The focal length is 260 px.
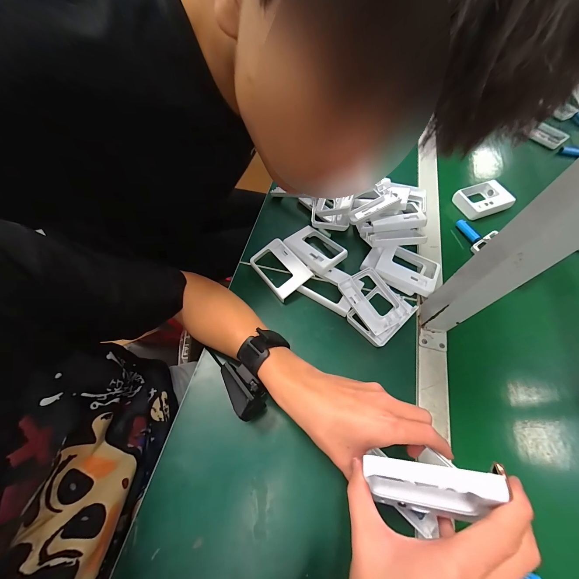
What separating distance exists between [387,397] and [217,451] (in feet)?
0.700

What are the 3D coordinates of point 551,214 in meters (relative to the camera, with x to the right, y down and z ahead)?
(0.202, -0.058, 0.204)

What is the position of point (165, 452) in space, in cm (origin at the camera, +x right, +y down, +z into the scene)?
(-14.7, 19.5, 31.4)

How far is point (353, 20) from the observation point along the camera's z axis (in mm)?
110

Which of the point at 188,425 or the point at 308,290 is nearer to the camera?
the point at 188,425

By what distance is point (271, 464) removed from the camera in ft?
1.010

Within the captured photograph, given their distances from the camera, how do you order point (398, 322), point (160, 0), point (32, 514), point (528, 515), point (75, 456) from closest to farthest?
1. point (528, 515)
2. point (160, 0)
3. point (32, 514)
4. point (75, 456)
5. point (398, 322)

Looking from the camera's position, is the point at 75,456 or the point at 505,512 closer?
the point at 505,512

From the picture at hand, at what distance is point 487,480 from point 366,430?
84 millimetres

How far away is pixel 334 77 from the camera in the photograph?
14.3 cm

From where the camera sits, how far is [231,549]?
0.905ft

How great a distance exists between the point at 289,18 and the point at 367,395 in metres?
0.262

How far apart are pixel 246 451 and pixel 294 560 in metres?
0.112

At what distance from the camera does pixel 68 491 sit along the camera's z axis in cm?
26.9

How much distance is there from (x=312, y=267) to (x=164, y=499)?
0.346 meters

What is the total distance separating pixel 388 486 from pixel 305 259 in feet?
0.988

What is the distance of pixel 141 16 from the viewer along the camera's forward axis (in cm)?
20.4

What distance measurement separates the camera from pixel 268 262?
44.6 cm

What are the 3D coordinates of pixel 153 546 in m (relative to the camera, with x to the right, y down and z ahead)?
(-0.140, 0.265, 0.272)

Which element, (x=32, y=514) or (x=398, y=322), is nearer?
(x=32, y=514)

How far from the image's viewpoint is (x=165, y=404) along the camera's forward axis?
43.0 cm

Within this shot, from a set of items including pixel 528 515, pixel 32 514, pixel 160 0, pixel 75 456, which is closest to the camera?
pixel 528 515

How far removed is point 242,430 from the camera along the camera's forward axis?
0.325 m
